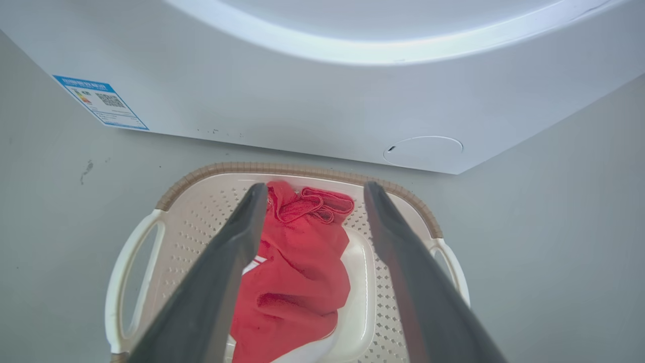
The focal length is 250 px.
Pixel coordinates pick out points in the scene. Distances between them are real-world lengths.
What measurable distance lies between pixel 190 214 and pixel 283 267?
120 mm

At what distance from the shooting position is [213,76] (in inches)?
10.40

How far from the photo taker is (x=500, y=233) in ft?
1.48

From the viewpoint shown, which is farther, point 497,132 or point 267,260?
point 497,132

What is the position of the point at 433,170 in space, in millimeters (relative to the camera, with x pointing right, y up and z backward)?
(198, 7, -435)

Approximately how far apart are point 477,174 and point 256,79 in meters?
0.46

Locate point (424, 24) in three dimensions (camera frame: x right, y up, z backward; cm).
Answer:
(8.8, 12.8, -20.8)

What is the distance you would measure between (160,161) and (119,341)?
29.6 centimetres

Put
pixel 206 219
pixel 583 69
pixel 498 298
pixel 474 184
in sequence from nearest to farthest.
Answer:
pixel 583 69
pixel 206 219
pixel 498 298
pixel 474 184

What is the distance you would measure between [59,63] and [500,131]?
527 mm

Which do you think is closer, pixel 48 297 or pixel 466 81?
pixel 466 81

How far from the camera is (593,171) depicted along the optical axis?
54.5cm

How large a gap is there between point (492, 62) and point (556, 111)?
12.6cm

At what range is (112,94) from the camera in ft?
1.01

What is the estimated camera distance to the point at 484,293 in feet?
1.32

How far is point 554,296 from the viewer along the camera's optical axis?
417 millimetres

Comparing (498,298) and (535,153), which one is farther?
(535,153)

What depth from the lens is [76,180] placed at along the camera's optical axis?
37.7 centimetres

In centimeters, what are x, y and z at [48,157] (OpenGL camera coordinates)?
(-44.1, 2.7, -38.2)

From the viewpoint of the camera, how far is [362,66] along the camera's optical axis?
0.23m

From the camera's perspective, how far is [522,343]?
0.38 meters

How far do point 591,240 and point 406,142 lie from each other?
0.48 m

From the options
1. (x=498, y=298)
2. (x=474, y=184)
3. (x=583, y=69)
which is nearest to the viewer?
(x=583, y=69)
